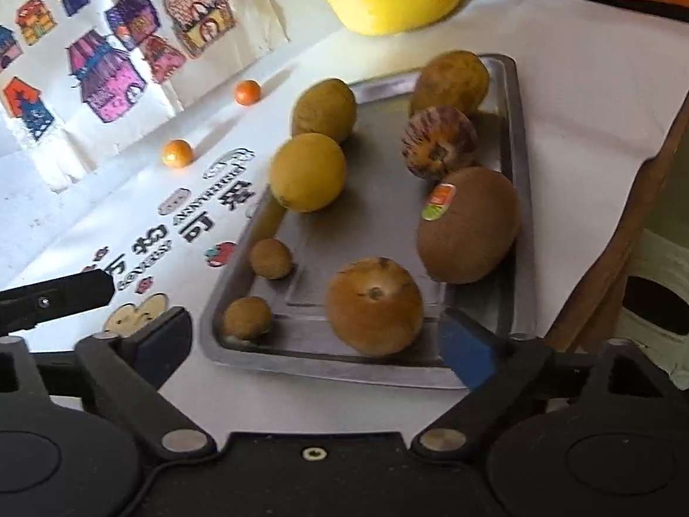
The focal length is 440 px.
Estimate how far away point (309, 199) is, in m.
0.315
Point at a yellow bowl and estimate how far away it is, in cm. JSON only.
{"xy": [383, 2], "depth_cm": 46.1}
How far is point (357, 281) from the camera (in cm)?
21.7
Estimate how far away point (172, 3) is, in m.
0.487
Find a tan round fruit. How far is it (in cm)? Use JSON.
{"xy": [373, 300], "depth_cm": 20.8}
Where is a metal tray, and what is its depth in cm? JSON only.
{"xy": [373, 220], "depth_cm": 30.9}
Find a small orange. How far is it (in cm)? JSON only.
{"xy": [177, 151], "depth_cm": 48.2}
